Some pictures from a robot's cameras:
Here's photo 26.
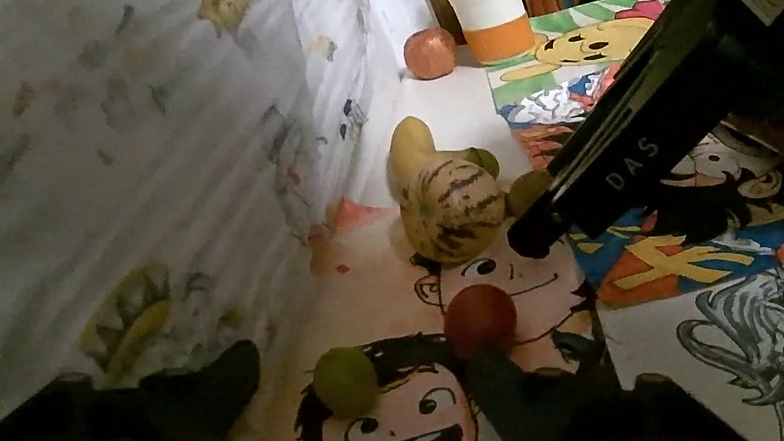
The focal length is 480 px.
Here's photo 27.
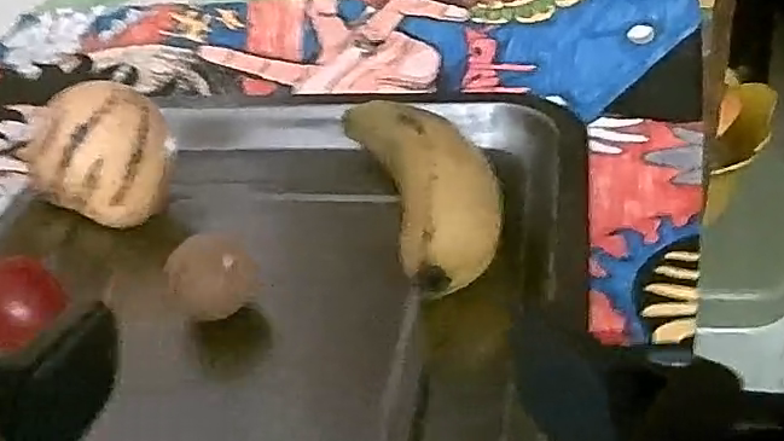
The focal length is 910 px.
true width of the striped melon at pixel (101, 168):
2.0 inches
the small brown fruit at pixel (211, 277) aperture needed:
1.0 inches
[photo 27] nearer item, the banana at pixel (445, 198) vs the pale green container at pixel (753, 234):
The banana
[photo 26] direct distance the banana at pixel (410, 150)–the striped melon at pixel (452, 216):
4.3 inches
